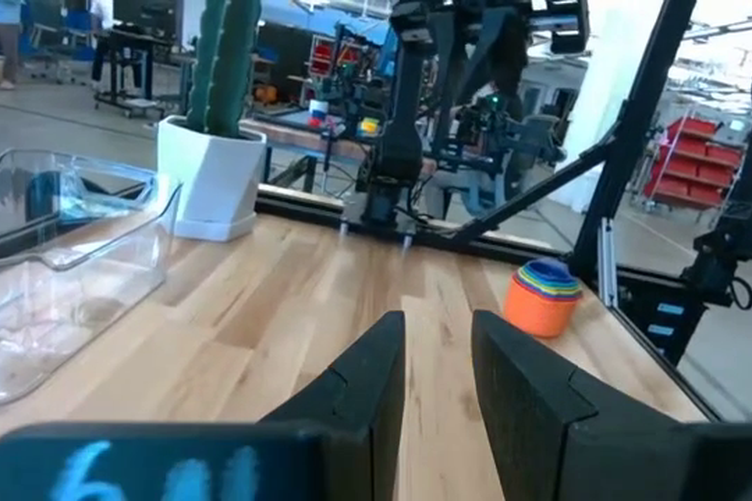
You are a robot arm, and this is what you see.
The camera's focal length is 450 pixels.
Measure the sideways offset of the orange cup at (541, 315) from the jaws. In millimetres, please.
151 mm to the right, roughly.
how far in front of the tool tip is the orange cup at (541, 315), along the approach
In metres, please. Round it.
Around 0.38 m to go.
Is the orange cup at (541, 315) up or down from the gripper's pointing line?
It's down in the gripper's frame.
